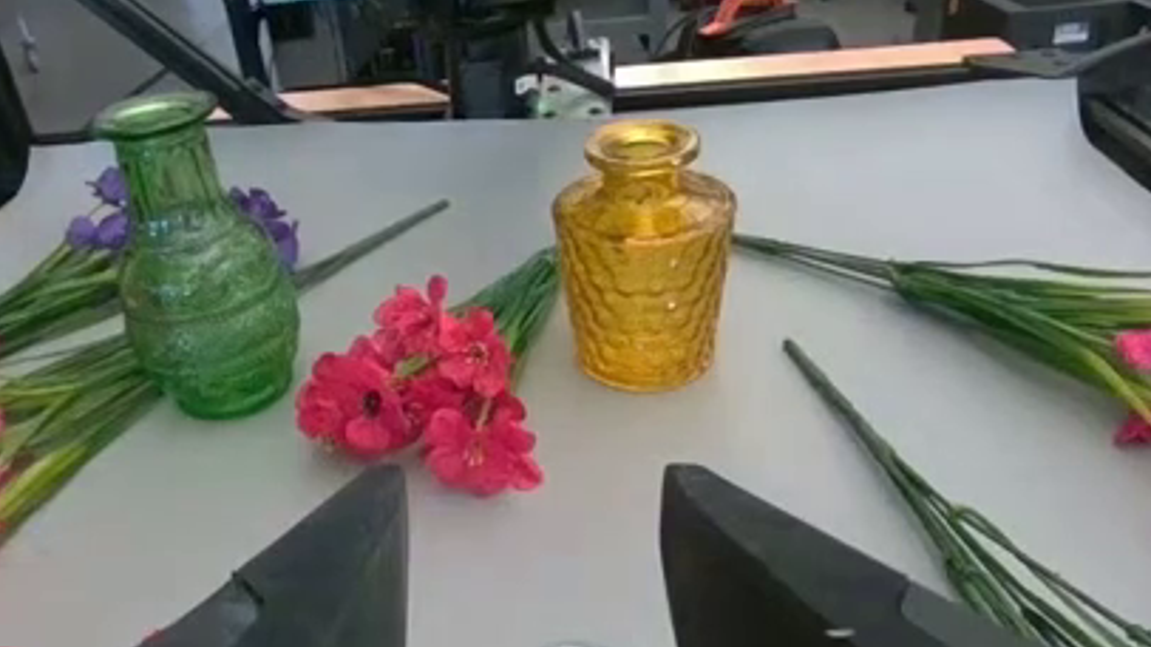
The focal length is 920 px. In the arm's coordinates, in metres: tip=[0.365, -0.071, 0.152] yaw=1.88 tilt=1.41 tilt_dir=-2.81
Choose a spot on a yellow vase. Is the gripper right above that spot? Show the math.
Yellow vase: at (647, 214)
Spot straight below the gripper: below the picture
Error right in the picture ≈ 0.056 m
Error up in the picture ≈ 0.245 m
Picture right, in the arm's axes = (cos(yaw), sin(yaw)) = (cos(1.88), sin(1.88)) = (-0.304, 0.953)
Picture up, in the arm's axes = (-sin(yaw), cos(yaw)) = (-0.953, -0.304)
Move = error right × picture right + error up × picture up = 0.056 × (-0.304, 0.953) + 0.245 × (-0.953, -0.304) = (-0.251, -0.021) m
Goal = tip + move = (0.365, -0.071) + (-0.251, -0.021) = (0.114, -0.092) m
Distance to move = √((-0.251)² + (-0.021)²) = 0.252 m
Lined up (within 0.02 m)? 0.252 ≥ 0.02, so no
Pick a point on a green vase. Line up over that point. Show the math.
Green vase: at (205, 282)
Spot straight below the gripper: below the picture
Error right in the picture ≈ -0.120 m
Error up in the picture ≈ 0.251 m
Picture right, in the arm's axes = (cos(yaw), sin(yaw)) = (cos(1.88), sin(1.88)) = (-0.304, 0.953)
Picture up, in the arm's axes = (-sin(yaw), cos(yaw)) = (-0.953, -0.304)
Move = error right × picture right + error up × picture up = -0.120 × (-0.304, 0.953) + 0.251 × (-0.953, -0.304) = (-0.203, -0.191) m
Goal = tip + move = (0.365, -0.071) + (-0.203, -0.191) = (0.162, -0.262) m
Distance to move = √((-0.203)² + (-0.191)²) = 0.279 m
Lined up already (within 0.02 m)? 0.279 ≥ 0.02, so no
